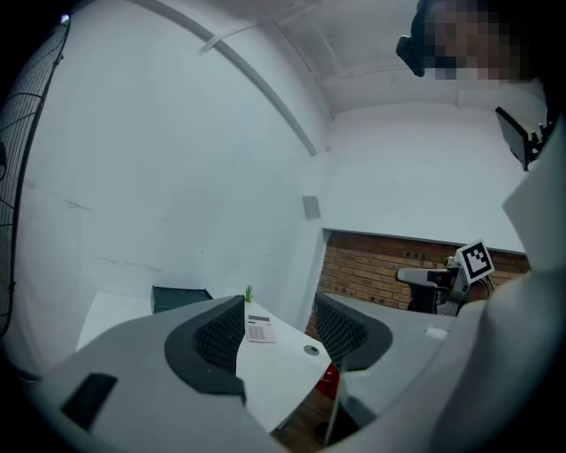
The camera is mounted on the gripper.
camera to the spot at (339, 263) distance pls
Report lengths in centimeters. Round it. Looks like 122 cm.
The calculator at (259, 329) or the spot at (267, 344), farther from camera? Looks like the calculator at (259, 329).
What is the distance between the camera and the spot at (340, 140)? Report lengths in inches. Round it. Depth: 56 in.
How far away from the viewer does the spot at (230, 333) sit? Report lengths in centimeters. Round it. The spot at (230, 333) sits about 8 cm away.
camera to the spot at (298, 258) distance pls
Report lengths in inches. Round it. Somewhere near 49 in.
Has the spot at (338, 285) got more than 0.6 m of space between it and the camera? Yes.
